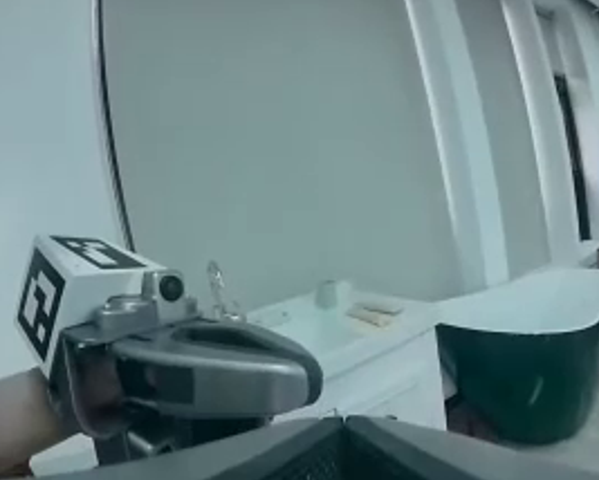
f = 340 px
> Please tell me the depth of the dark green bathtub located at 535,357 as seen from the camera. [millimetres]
900 mm
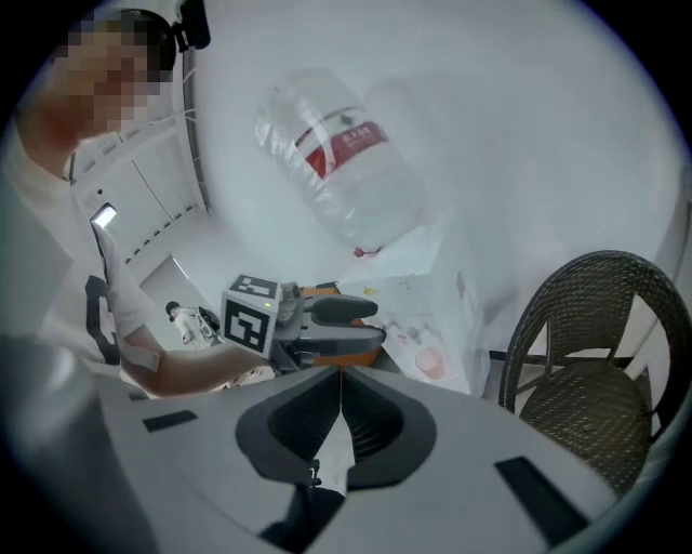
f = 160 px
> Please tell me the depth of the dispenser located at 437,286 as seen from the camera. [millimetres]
273 mm
